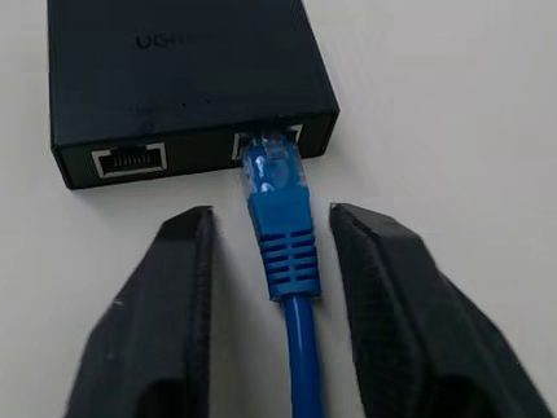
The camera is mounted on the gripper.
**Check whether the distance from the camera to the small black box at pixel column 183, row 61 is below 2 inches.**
No.

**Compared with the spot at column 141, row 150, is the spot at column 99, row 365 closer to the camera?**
Yes.

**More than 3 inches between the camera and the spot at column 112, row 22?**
Yes.

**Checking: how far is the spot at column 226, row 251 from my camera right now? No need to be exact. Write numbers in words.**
Four inches.

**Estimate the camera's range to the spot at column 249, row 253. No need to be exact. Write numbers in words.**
Four inches.

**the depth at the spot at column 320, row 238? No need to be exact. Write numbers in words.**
Five inches.

